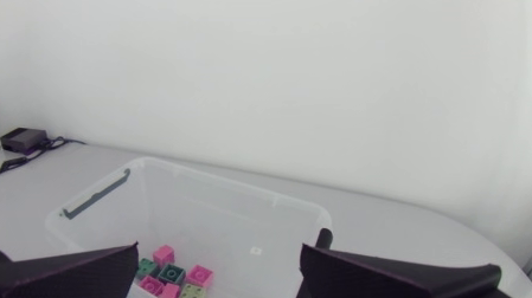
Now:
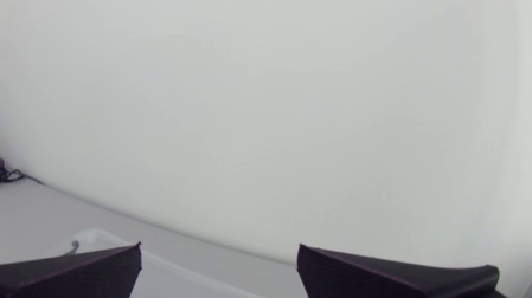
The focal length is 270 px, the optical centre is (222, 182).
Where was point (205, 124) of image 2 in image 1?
[230, 65]
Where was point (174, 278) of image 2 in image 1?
[212, 188]
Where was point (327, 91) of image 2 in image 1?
[337, 23]
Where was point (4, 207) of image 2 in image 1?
[53, 171]
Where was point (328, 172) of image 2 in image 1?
[349, 96]
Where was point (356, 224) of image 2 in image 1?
[381, 145]
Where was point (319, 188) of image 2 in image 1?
[342, 113]
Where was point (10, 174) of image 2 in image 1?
[53, 142]
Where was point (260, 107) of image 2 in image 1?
[277, 43]
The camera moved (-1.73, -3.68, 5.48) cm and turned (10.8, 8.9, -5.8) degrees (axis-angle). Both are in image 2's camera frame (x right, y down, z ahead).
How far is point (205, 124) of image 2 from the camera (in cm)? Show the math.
Match in image 1: (230, 65)
Lens distortion: too large to triangulate
Depth by eye ~ 56.7 cm
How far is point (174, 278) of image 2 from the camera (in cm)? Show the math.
Match in image 1: (212, 188)
Lens distortion: too large to triangulate
Depth by eye ~ 27.3 cm
